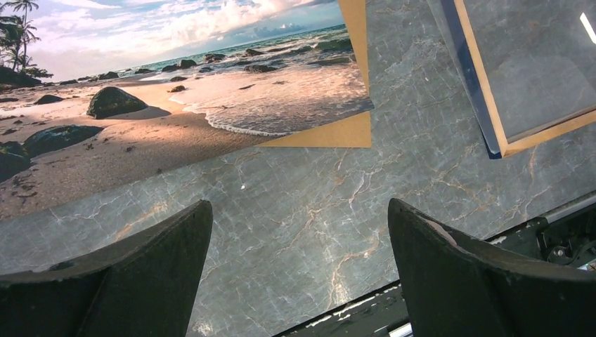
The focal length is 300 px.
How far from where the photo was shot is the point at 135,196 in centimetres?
29.3

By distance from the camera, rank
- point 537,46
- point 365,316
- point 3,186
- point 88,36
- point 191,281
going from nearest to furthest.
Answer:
point 191,281, point 3,186, point 88,36, point 365,316, point 537,46

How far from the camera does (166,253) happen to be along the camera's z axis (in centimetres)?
9.9

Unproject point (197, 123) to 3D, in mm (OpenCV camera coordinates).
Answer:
(-107, -47, 308)

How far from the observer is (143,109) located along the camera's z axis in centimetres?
29.6

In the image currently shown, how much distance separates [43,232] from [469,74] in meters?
0.504

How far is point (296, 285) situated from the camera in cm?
32.9

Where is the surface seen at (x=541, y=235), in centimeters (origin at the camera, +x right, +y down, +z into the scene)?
(32.9, 9.1, 41.4)

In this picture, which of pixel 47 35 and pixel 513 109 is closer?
pixel 47 35

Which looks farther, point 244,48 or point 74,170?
point 244,48

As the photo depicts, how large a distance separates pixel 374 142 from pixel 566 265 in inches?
12.92

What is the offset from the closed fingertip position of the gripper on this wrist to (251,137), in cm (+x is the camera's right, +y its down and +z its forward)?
(-5.2, -5.2, 17.2)

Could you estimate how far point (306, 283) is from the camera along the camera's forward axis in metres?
0.332

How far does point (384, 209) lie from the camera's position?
36.2cm

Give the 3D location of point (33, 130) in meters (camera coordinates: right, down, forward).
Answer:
(-0.243, -0.035, 0.271)

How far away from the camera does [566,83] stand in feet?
1.492

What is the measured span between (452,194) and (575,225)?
0.206 metres

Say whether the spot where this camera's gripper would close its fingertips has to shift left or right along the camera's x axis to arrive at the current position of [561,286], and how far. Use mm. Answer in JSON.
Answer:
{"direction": "right", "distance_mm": 44}

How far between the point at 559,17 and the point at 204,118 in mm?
544

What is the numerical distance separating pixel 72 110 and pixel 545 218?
1.944 feet

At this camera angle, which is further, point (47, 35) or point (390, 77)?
point (390, 77)

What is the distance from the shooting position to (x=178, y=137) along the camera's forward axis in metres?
0.303

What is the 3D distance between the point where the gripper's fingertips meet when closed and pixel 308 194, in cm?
19.0

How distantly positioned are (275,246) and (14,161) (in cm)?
24.9

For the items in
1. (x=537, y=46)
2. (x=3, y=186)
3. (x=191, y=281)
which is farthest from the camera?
(x=537, y=46)

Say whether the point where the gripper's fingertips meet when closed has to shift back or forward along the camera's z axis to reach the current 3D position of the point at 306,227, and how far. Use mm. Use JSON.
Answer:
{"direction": "forward", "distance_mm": 186}

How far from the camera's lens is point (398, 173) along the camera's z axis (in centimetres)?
37.0
